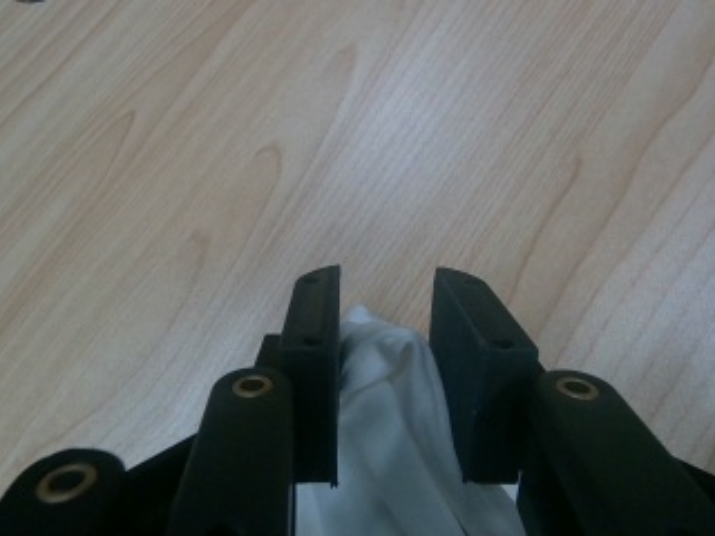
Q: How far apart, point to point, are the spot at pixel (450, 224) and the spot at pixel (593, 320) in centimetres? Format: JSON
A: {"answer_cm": 5.2}
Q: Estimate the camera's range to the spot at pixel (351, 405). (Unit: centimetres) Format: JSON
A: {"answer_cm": 10.1}
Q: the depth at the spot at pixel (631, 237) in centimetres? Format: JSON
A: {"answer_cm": 15.1}
